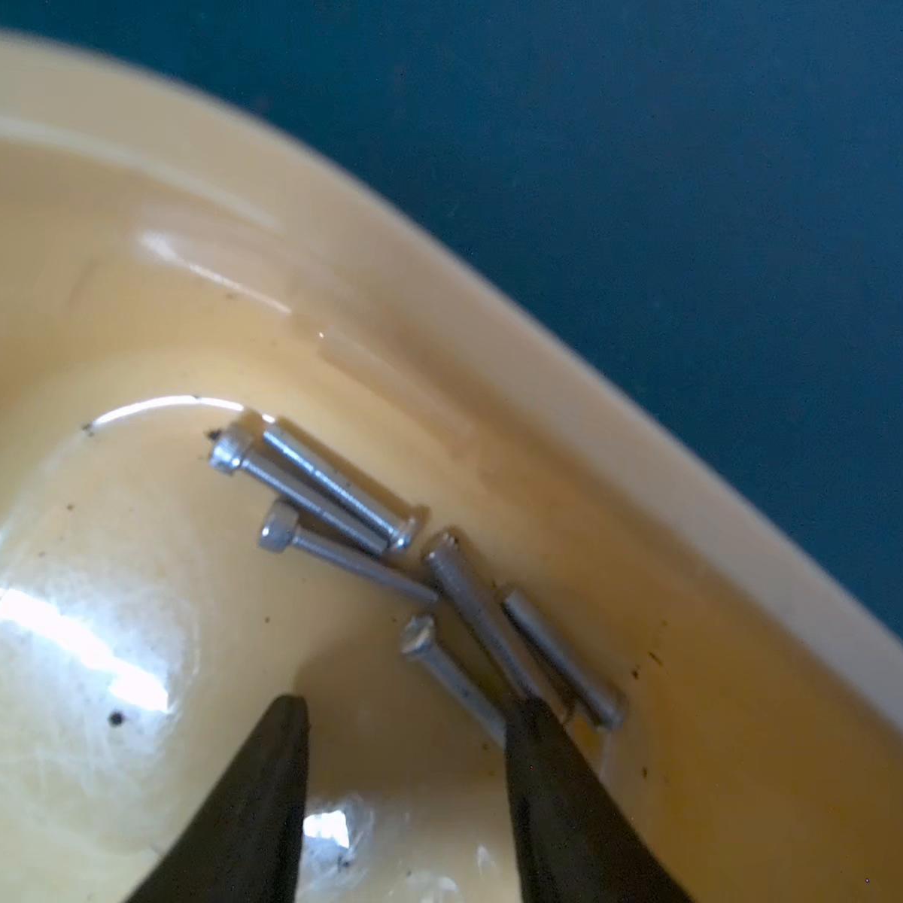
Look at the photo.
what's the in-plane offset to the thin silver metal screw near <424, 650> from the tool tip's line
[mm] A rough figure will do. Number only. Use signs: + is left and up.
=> -7, 9
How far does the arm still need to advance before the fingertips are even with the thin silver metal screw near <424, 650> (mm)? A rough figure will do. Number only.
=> 11
